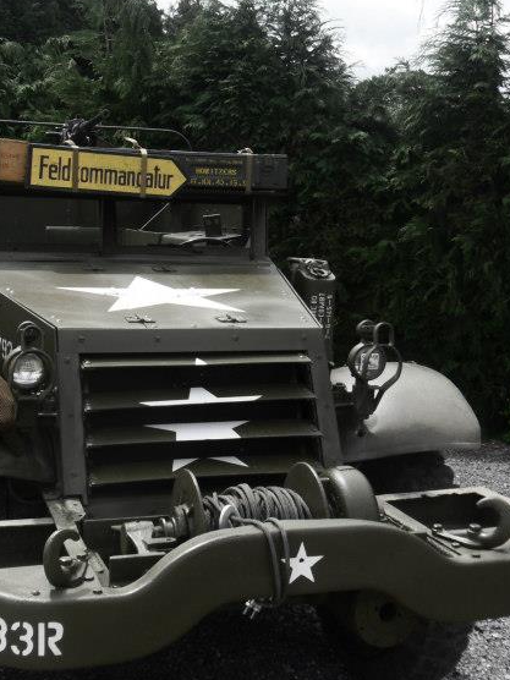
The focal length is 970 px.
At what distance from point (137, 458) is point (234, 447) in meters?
0.34

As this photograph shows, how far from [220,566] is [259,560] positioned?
11 centimetres

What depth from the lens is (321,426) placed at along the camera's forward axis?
3508 mm

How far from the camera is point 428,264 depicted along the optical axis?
7411 millimetres

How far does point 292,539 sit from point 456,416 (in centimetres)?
155

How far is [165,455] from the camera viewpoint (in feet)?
10.9

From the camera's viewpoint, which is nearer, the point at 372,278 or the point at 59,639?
the point at 59,639

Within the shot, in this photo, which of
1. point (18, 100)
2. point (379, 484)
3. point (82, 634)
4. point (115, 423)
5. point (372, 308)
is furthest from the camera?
point (18, 100)

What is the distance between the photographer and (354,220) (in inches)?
307

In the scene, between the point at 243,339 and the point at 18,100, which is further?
the point at 18,100

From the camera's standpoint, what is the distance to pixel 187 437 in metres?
3.31

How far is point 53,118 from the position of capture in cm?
900

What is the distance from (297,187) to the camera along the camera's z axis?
802cm

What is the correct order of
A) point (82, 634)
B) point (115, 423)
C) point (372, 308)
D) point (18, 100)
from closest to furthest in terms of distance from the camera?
1. point (82, 634)
2. point (115, 423)
3. point (372, 308)
4. point (18, 100)

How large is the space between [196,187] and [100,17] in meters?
5.16

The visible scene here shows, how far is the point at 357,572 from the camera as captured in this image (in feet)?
8.49

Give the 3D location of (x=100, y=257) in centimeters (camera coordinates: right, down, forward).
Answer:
(-69, -37, 435)

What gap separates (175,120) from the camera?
27.8ft

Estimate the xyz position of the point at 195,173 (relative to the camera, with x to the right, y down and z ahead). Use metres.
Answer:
(-0.28, -0.77, 4.46)

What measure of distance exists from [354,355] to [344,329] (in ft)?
14.4

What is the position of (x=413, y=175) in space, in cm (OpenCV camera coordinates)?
(122, -126, 740)

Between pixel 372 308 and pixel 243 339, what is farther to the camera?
pixel 372 308

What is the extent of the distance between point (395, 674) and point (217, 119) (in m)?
5.58
